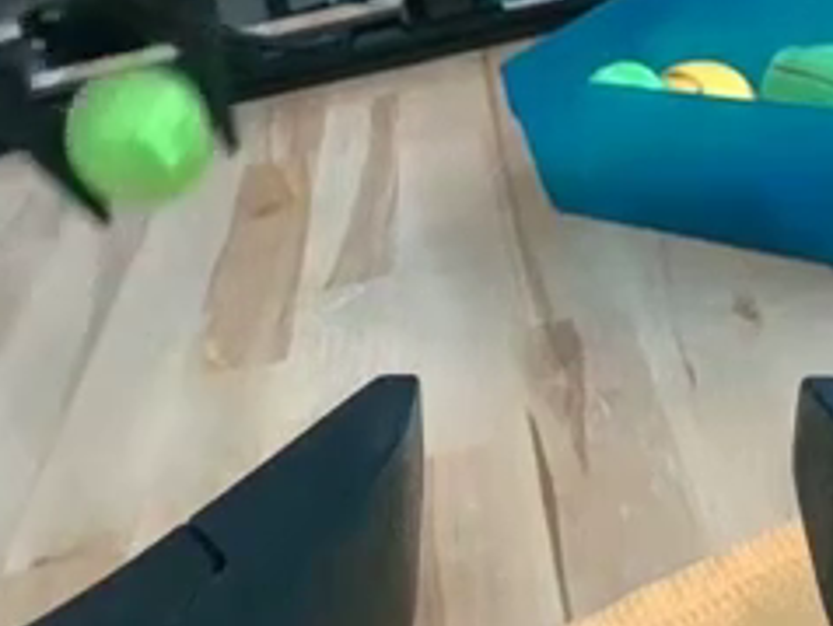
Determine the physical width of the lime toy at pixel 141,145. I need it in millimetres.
46 mm
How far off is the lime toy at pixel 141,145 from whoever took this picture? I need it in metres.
0.376 m
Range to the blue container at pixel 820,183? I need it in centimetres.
40.6 cm
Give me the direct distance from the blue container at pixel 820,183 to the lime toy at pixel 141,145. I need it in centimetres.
23.4 cm
